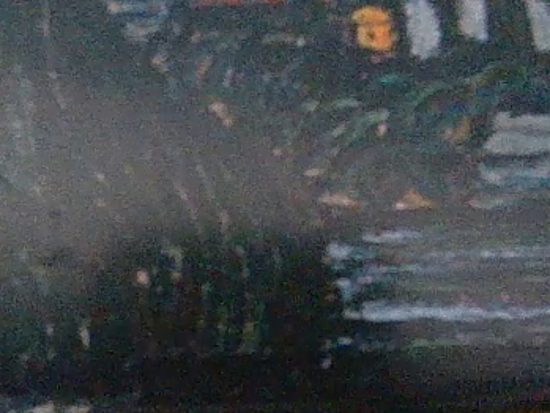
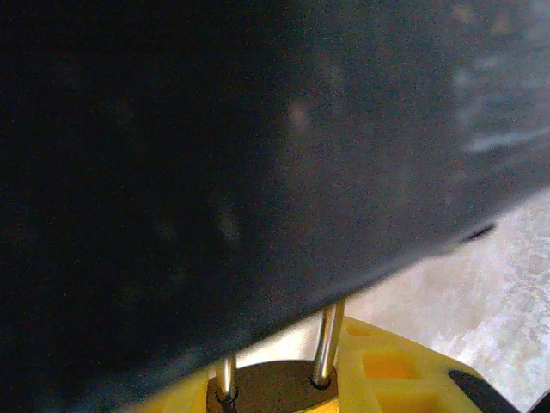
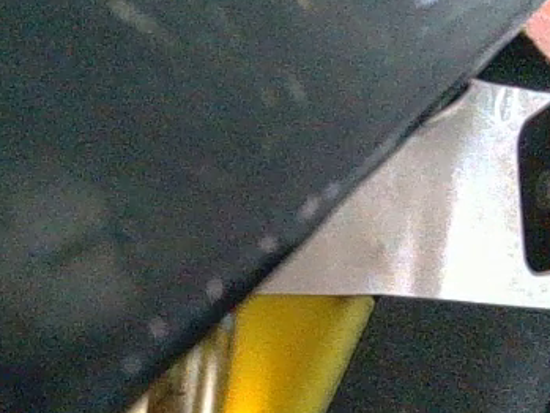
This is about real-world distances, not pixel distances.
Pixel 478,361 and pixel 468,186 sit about 7.9in from each other.
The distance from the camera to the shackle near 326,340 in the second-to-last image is 3.1in.
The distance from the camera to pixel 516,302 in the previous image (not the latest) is 11.3in.
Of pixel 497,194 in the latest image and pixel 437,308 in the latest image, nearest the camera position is pixel 437,308 in the latest image.
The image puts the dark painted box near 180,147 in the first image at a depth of 1.5in.
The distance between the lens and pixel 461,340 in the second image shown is 9.1in.
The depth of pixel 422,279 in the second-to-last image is 7.4in.
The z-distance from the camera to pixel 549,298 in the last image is 14.3in.
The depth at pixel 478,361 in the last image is 4.1in.
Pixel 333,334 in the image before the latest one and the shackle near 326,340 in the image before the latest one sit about 0.1in from each other.
